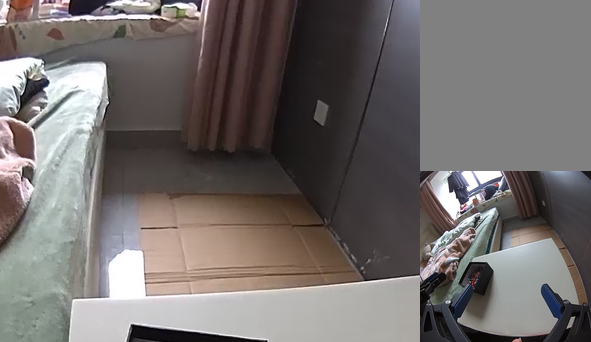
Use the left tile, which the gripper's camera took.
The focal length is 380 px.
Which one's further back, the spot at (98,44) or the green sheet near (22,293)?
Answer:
the spot at (98,44)
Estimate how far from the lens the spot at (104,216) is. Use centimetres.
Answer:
126.6 cm
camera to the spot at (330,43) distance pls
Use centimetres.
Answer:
135.8 cm
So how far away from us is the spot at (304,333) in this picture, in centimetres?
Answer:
33.0 cm
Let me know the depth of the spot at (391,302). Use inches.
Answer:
14.9 in
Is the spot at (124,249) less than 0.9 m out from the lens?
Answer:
no
